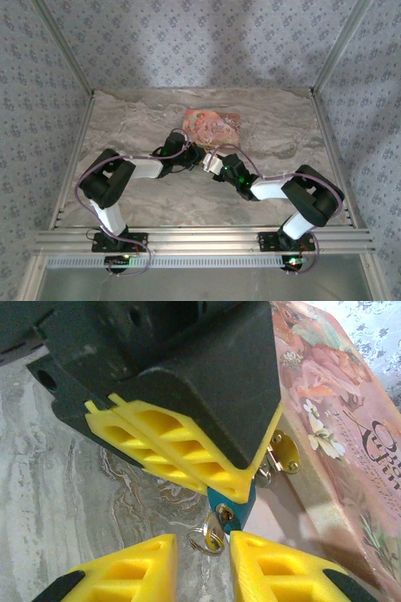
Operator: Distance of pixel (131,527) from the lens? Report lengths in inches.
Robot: 5.5 inches.
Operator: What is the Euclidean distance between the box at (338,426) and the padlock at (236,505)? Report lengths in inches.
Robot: 3.5 inches.
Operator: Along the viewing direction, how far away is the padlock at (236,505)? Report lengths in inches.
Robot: 3.8 inches.
